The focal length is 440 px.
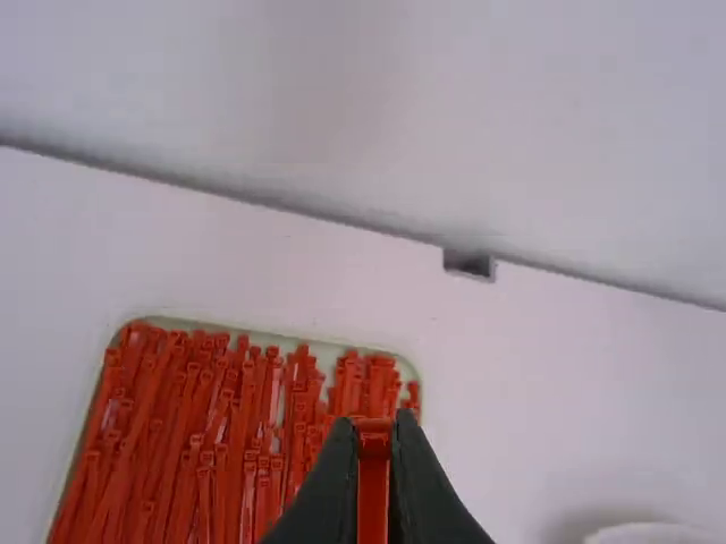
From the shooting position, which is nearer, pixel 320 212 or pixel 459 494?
pixel 459 494

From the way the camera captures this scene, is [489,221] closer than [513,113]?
No

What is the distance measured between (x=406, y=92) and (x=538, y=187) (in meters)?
0.17

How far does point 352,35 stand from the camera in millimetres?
287

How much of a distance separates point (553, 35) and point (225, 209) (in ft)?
1.00

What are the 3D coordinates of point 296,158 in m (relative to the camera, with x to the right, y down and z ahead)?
(-0.068, -0.106, 0.397)

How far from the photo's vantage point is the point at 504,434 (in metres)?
0.43

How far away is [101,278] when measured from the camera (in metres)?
0.36

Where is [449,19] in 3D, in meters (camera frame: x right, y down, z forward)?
(0.048, -0.160, 0.274)

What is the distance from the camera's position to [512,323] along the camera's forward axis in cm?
48.1

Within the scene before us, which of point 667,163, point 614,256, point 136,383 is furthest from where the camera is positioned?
point 614,256

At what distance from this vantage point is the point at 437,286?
1.535 ft

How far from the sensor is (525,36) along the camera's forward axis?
280 mm

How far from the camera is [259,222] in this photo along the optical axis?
16.82 inches

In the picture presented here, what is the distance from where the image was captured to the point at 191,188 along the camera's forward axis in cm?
44.4

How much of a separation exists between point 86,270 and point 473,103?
0.34m

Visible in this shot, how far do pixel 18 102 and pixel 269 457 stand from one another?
1.142 ft
